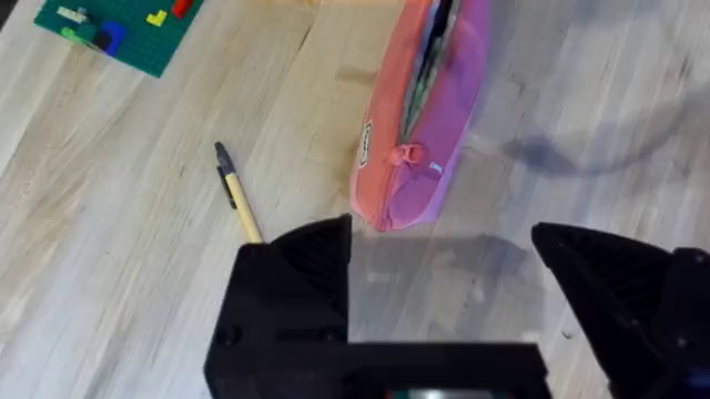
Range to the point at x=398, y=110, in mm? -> about 275 millimetres
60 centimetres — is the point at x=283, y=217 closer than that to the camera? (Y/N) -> Y
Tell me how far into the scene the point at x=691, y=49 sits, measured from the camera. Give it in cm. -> about 36.3 centimetres
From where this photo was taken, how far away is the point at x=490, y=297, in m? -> about 0.338 metres
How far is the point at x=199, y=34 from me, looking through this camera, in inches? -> about 16.1 inches
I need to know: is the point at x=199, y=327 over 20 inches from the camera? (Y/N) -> N
